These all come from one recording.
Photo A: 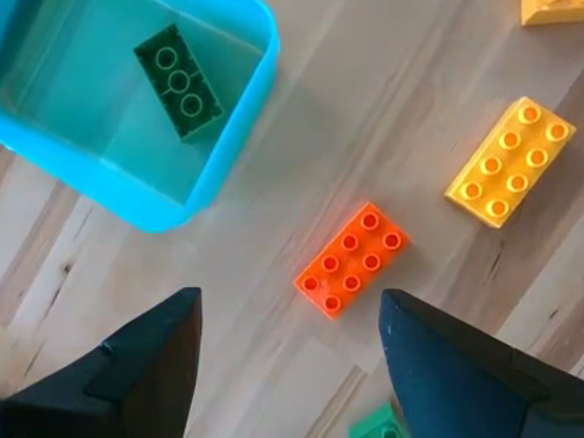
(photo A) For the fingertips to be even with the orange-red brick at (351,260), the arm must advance one hundred forty-three millimetres.
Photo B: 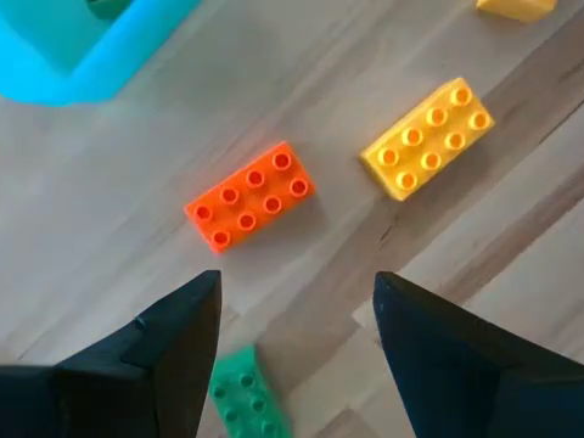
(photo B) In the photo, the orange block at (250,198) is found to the left of the gripper.
